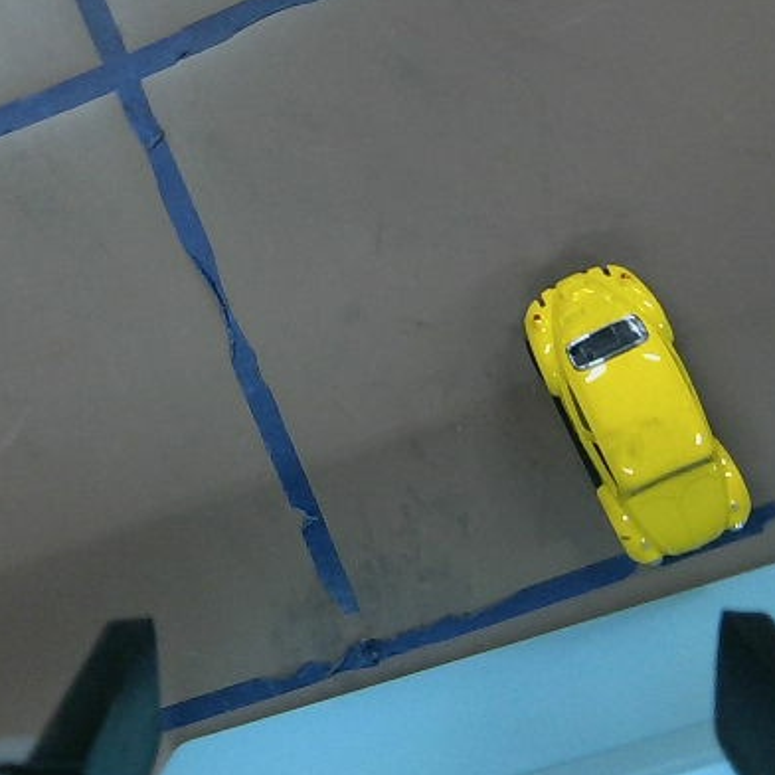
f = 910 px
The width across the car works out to 4.6 cm.
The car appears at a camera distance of 30.3 cm.
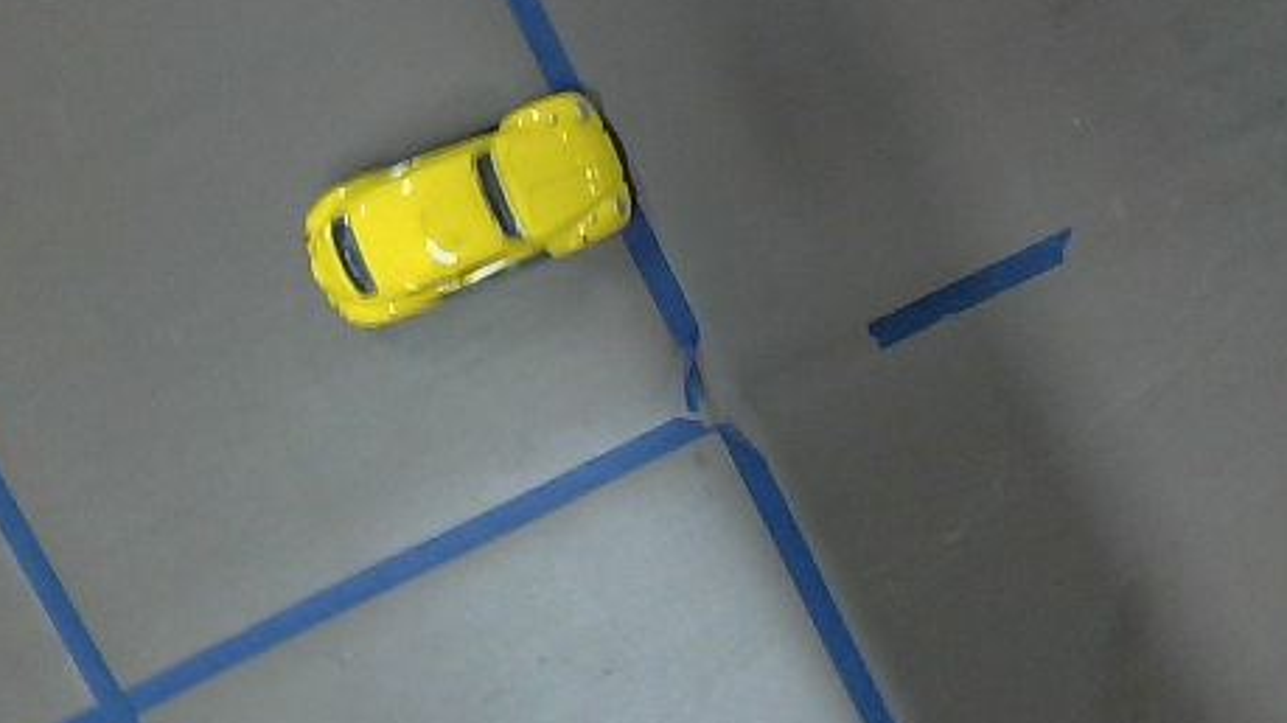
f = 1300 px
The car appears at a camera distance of 40.4 cm.
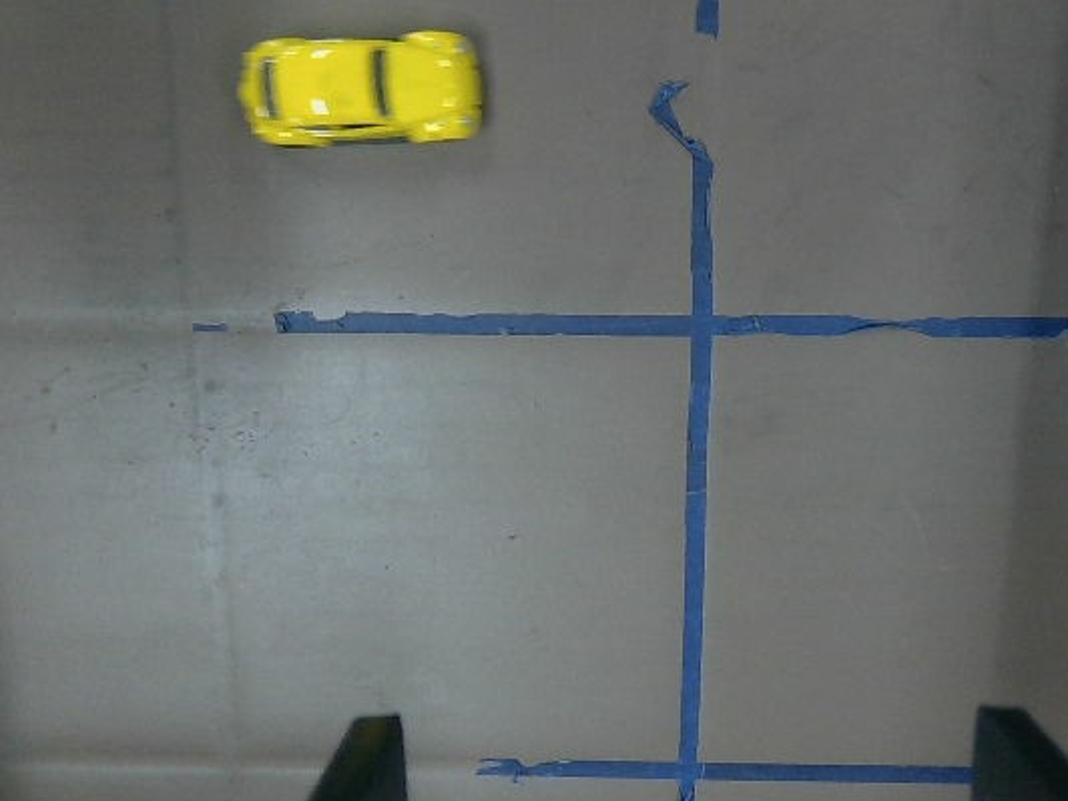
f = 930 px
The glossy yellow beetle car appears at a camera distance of 41.8 cm.
